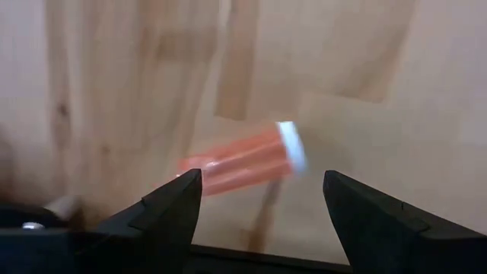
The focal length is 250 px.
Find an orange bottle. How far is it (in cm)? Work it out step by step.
Location: (264, 157)
Edges: (236, 141), (249, 185)
Size in pixels = √((249 - 236)² + (185 - 141)²) = 46 px
Physical size ≈ 2.8 cm
Depth = focal length × physical size / size in pixels = 250 × 2.8 / 46 = 15.2 cm
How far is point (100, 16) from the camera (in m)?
0.126
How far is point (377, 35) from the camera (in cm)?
13.4
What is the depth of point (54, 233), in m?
0.035
